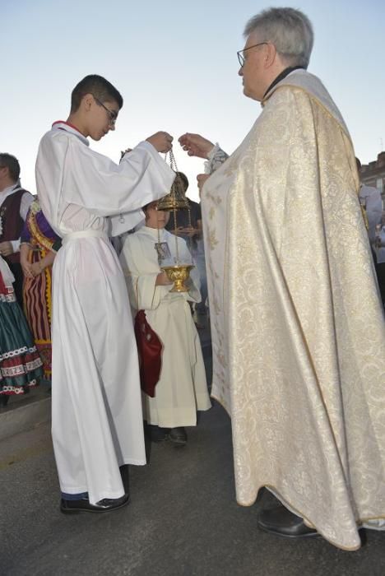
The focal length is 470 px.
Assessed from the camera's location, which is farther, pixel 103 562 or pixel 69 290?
pixel 69 290

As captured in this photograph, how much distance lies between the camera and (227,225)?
2137 mm

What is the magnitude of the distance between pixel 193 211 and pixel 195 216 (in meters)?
0.09

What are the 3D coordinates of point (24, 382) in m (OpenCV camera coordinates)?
(-1.54, 0.86, 4.27)

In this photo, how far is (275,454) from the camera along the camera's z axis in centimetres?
208

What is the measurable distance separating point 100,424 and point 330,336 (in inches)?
52.8

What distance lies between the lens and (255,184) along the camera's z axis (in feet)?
6.54

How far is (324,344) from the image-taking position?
191 centimetres

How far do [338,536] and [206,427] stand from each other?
6.56ft

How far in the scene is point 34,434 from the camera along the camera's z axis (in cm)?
392

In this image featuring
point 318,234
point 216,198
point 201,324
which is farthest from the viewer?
point 201,324

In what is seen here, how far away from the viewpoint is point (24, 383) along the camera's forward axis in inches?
168

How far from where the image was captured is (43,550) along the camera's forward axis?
2.27 meters

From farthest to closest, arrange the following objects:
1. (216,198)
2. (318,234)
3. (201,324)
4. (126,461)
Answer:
1. (201,324)
2. (126,461)
3. (216,198)
4. (318,234)

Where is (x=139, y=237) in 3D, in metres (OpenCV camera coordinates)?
(-0.42, -0.40, 3.68)

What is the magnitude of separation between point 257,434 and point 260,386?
22 cm

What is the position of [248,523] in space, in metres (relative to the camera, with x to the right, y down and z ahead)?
(0.28, 1.17, 2.31)

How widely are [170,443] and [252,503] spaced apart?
1.55 meters

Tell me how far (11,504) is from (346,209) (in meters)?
2.48

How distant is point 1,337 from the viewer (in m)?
4.20

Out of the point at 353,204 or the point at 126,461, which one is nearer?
the point at 353,204

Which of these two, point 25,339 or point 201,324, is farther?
point 201,324

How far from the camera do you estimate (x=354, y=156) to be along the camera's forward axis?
80.3 inches
